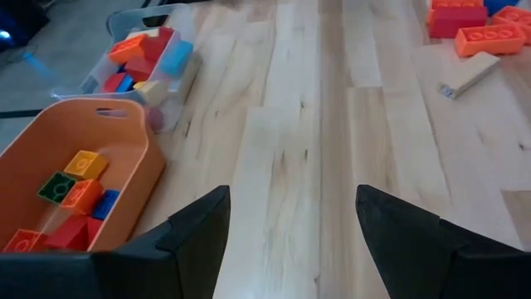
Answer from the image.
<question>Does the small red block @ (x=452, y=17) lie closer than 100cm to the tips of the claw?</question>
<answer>yes</answer>
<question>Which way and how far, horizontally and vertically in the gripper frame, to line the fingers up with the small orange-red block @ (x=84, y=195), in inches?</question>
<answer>left by 7.8in; down by 3.1in</answer>
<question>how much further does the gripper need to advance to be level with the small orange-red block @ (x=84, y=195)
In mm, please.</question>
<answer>143mm</answer>
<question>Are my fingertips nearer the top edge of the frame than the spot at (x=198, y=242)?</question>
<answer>yes</answer>
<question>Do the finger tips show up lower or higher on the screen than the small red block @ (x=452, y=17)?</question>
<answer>lower</answer>
